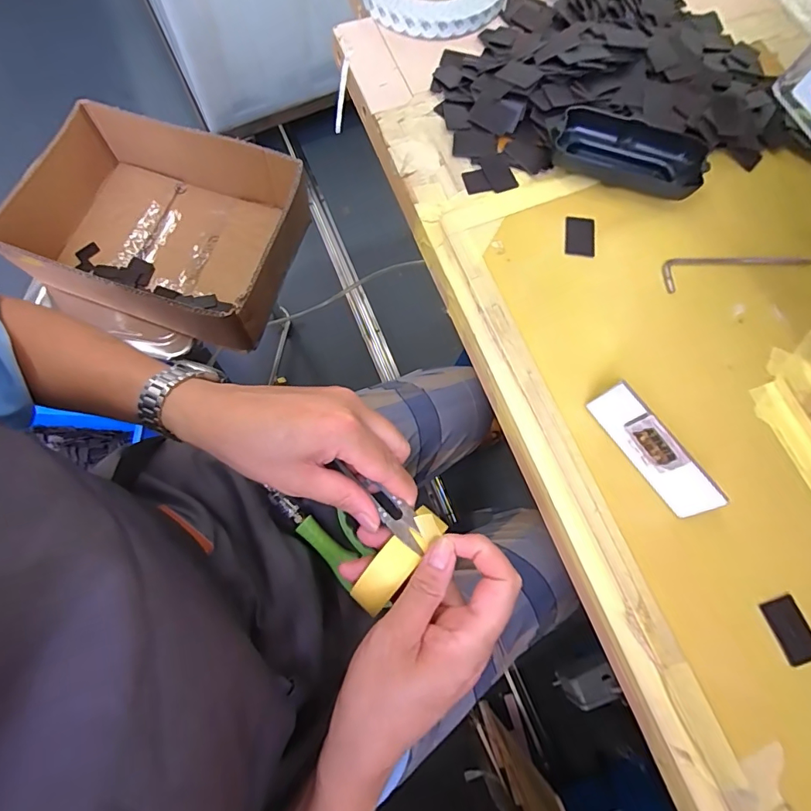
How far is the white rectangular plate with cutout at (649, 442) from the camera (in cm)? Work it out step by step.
Edges: (602, 394), (707, 513)
Real size ~ 10.0 cm
Apparent size = sqrt((707 - 602)**2 + (513 - 394)**2) = 159 px
Focal length ~ 460 px
Distance from the camera = focal length * real size / apparent size = 460 * 10.0 / 159 = 28.9 cm
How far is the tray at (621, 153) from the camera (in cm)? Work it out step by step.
Edges: (553, 134), (704, 175)
Real size ~ 12.7 cm
Apparent size = sqrt((704 - 553)**2 + (175 - 134)**2) = 156 px
Distance from the camera = focal length * real size / apparent size = 460 * 12.7 / 156 = 37.4 cm
